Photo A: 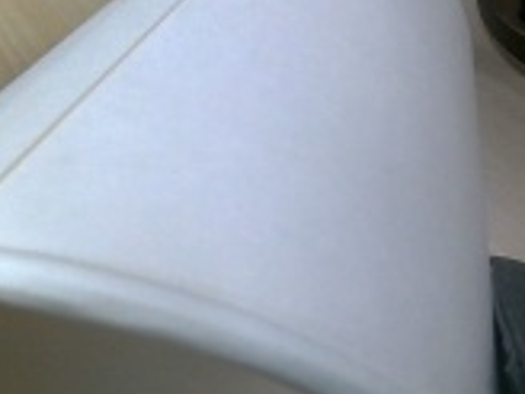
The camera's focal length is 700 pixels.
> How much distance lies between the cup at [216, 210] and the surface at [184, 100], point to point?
1.7 centimeters.
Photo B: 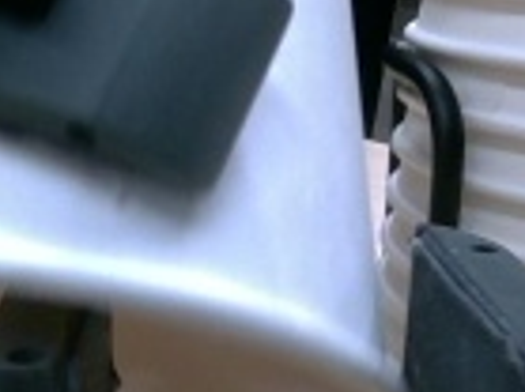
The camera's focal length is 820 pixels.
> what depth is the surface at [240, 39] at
8.8 centimeters.
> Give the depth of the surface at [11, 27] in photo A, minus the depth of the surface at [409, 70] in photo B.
10.9 centimeters.
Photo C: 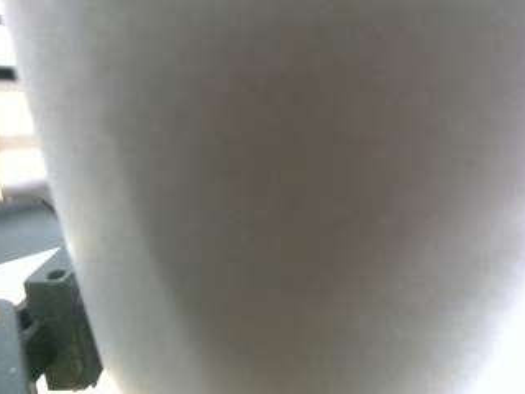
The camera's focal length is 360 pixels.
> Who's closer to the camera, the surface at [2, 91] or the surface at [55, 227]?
The surface at [55, 227].
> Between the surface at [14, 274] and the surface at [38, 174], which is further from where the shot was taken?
The surface at [38, 174].
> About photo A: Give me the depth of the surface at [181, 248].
6.4 centimeters.
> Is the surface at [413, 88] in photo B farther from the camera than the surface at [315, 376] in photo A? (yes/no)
Yes.
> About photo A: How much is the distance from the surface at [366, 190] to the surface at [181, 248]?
2.4 centimeters.
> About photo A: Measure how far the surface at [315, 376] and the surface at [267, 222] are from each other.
1.6 centimeters.
